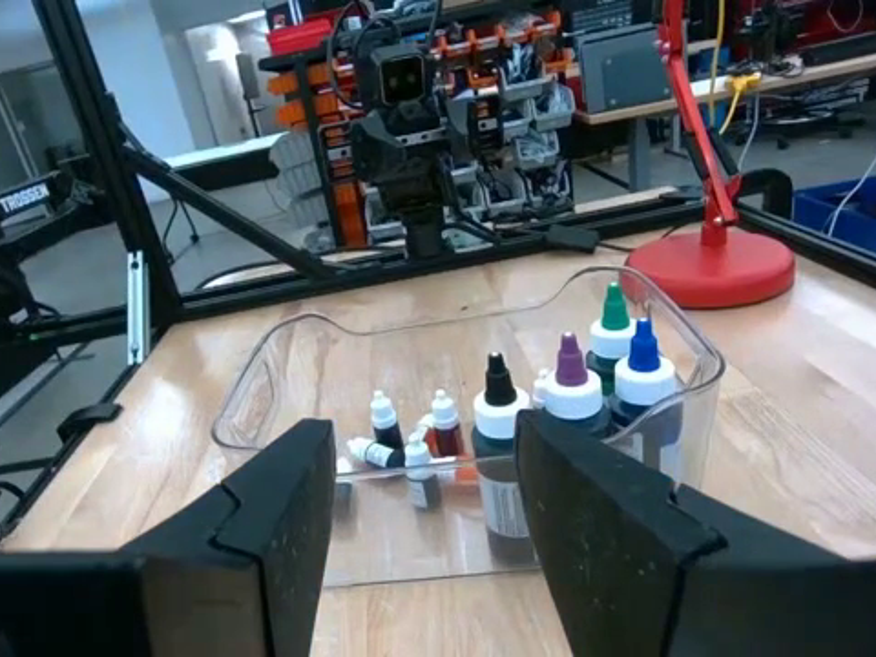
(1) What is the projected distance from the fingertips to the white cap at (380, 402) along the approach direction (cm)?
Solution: 26.4
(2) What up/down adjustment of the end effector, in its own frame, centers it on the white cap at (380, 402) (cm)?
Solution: 13.1 down
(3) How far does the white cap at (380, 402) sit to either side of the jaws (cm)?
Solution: 0.4 left
